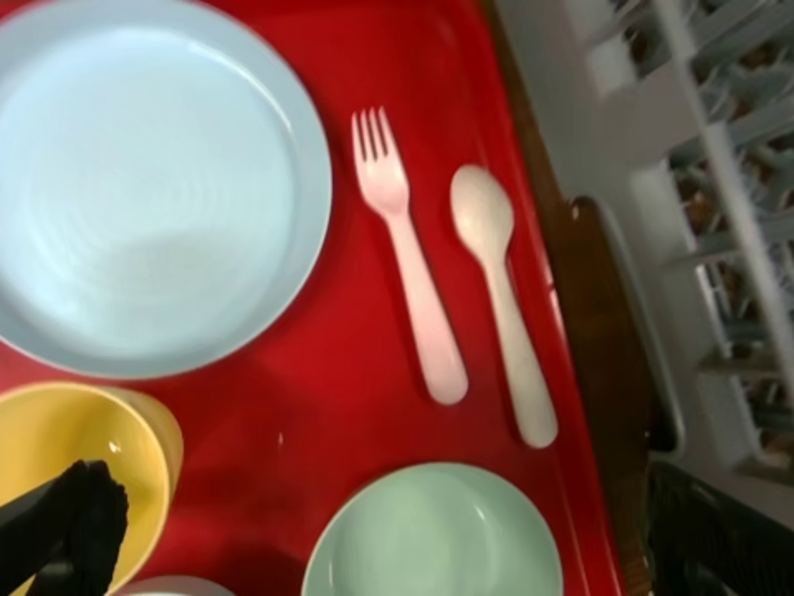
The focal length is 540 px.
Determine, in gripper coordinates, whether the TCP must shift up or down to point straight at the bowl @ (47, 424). Down
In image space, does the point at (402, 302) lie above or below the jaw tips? Above
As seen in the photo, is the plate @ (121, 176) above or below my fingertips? Above
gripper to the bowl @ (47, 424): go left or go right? Left
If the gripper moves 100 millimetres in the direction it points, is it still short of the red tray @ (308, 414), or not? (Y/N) Y
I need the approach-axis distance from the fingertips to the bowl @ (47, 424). ~4.0 inches
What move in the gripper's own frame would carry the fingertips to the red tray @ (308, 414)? Left 1.4 inches / down 4.0 inches / forward 5.9 inches
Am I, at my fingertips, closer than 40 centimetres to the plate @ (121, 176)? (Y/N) Y
